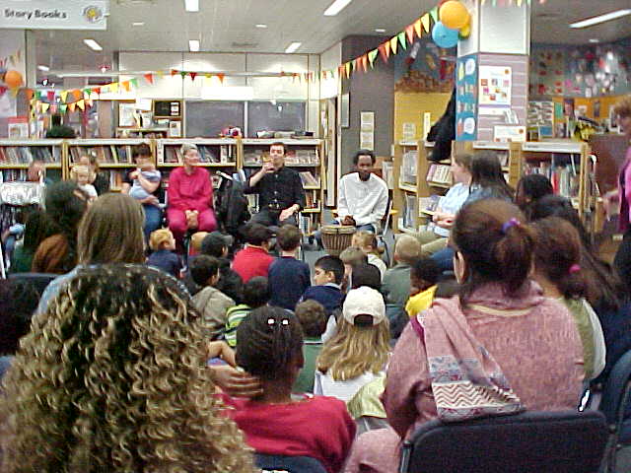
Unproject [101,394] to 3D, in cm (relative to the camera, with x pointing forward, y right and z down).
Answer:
(112, -29, 21)

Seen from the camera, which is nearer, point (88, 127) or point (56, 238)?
point (56, 238)

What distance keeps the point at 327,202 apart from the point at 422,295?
489 inches

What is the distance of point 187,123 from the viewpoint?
56.0 ft

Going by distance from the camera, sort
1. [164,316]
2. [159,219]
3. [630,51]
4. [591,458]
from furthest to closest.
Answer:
[630,51] → [159,219] → [591,458] → [164,316]

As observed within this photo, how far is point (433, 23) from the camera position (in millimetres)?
10500

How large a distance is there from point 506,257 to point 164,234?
3948 mm

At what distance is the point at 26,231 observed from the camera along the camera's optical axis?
4.21 m

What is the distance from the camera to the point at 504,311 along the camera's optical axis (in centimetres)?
215

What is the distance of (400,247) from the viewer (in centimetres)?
507

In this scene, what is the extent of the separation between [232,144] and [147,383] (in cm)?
883

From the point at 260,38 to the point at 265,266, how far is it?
10.9m

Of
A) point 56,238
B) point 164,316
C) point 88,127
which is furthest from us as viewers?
point 88,127

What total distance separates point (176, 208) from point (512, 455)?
6.21 meters

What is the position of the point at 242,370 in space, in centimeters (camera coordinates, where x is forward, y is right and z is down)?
(222, -19, 35)

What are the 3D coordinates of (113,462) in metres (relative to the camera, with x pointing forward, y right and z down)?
(1.12, -0.27, 0.30)

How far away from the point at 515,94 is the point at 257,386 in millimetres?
6883

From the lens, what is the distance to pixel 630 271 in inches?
162

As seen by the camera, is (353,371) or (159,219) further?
(159,219)

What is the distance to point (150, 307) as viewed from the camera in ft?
3.82

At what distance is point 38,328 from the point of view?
1.19 metres

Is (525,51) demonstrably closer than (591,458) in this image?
No

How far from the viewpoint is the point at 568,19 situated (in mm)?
12867
